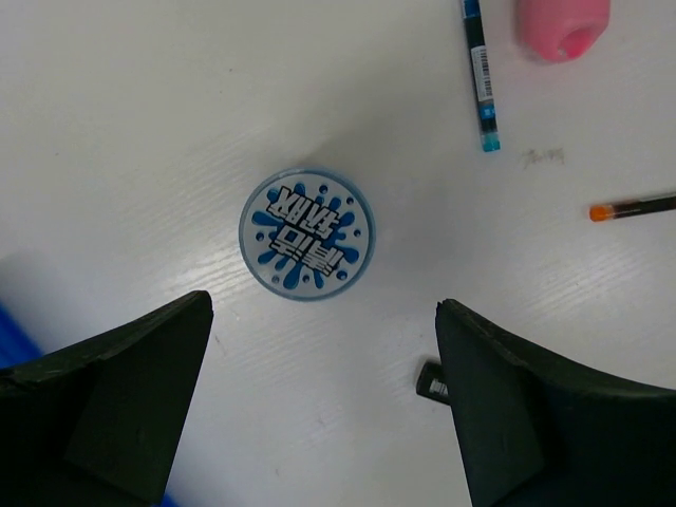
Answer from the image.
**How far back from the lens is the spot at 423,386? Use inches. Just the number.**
10.7

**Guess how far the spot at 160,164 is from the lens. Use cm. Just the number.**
25.3

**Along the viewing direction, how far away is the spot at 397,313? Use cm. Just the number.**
27.3

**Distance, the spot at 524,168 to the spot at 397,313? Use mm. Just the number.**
120

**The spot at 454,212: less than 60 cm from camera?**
Yes.

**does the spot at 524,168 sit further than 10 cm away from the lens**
Yes.

